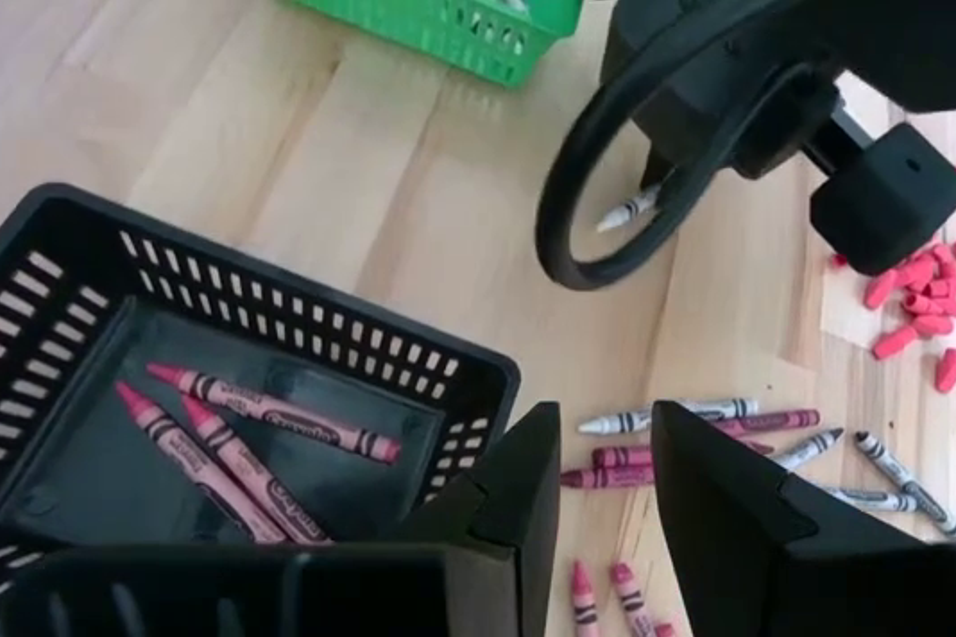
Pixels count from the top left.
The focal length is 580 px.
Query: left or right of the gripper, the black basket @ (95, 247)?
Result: Confirmed: left.
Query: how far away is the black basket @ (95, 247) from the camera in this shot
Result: The black basket @ (95, 247) sits about 18.5 cm away.
